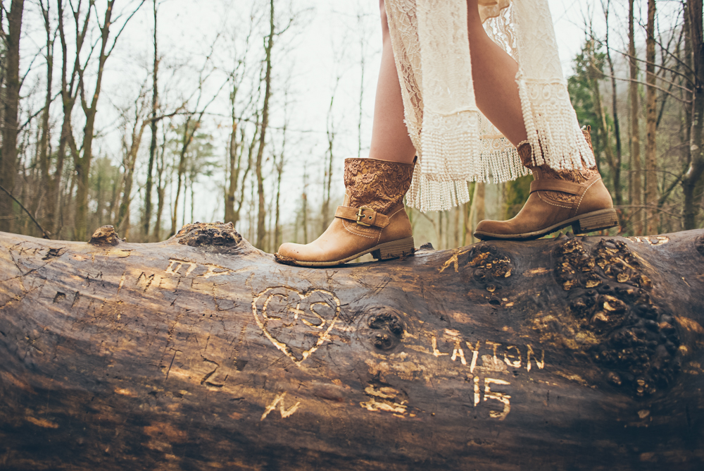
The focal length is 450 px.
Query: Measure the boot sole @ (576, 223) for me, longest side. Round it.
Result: 27 cm
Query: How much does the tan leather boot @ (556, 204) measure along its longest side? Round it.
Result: 26 cm
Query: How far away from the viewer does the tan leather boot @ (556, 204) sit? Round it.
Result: 84 cm
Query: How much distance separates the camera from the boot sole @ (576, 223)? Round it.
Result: 86 cm
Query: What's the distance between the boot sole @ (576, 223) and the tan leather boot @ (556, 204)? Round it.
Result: 6 cm
